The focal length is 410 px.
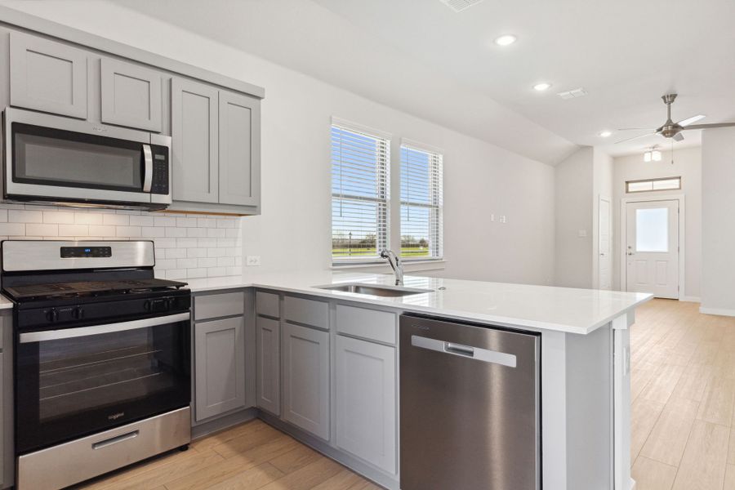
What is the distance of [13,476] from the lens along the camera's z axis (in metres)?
1.85

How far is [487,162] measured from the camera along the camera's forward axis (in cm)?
646

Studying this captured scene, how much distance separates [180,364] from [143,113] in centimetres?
151

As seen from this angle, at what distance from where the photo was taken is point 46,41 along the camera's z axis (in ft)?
7.07

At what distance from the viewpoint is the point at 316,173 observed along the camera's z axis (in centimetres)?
398

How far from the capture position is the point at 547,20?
10.9ft

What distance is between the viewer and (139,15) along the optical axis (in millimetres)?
2863

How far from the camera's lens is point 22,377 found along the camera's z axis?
183 cm

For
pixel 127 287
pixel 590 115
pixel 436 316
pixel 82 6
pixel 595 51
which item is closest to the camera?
pixel 436 316

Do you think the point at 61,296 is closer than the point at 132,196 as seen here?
Yes

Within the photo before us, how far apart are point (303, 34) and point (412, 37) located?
93 centimetres

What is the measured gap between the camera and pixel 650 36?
3.61 meters

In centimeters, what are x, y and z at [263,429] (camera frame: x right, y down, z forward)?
(-68, 120, 268)

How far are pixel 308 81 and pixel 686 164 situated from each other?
317 inches

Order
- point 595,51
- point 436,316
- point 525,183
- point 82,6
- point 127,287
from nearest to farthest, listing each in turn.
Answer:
1. point 436,316
2. point 127,287
3. point 82,6
4. point 595,51
5. point 525,183

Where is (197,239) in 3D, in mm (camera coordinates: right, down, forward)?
(-1289, -40, 3121)

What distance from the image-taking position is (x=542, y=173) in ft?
26.3

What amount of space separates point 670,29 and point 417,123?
2567 millimetres

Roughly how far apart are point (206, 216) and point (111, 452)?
1.68m

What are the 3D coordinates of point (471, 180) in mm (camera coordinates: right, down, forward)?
(1541, -961, 6102)

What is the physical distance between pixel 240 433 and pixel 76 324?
120 cm

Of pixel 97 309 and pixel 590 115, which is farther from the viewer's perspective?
pixel 590 115

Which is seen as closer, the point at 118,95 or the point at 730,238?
the point at 118,95
